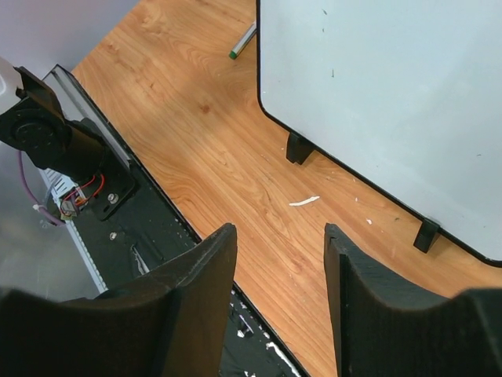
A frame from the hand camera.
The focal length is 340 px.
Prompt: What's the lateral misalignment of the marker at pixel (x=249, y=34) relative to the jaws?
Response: left by 0.059 m

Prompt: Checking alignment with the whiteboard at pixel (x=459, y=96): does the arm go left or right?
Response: right

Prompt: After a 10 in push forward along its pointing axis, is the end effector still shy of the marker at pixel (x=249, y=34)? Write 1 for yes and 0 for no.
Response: 1

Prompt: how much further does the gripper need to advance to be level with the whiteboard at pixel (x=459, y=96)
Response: approximately 0.104 m

